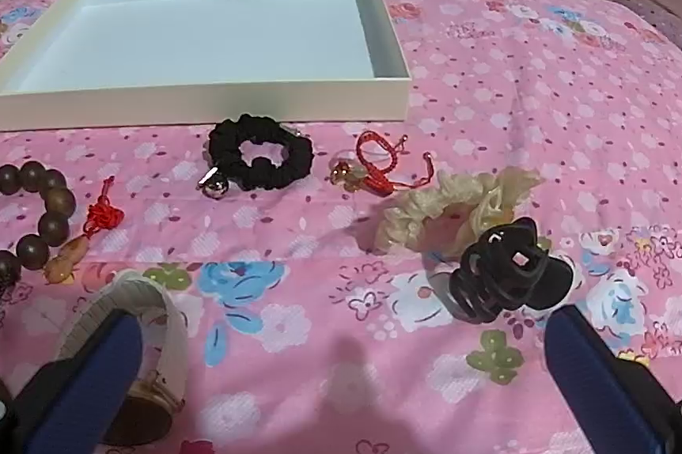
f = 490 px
farther one between the white tray and the black scrunchie located at (227, 141)	The white tray
gripper opening for the black scrunchie located at (227, 141)	6 centimetres
